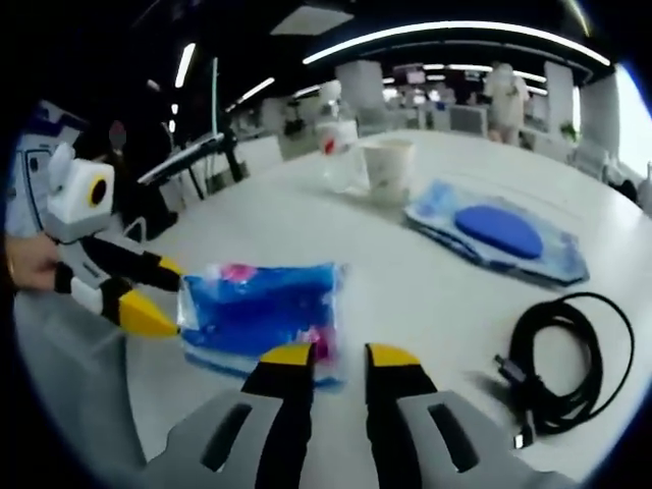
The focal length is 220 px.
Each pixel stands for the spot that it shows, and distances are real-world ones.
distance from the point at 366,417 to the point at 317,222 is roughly 22.3 centimeters
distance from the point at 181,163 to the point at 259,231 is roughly 39.0 centimeters
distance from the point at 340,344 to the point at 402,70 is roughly 372.4 centimeters
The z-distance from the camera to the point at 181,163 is 42.6 centimeters.
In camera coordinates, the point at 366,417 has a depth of 9.0 centimeters.
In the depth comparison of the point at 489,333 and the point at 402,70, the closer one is the point at 489,333.
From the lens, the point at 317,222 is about 27.1 centimeters away.
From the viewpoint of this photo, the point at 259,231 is 27.7 centimeters away.
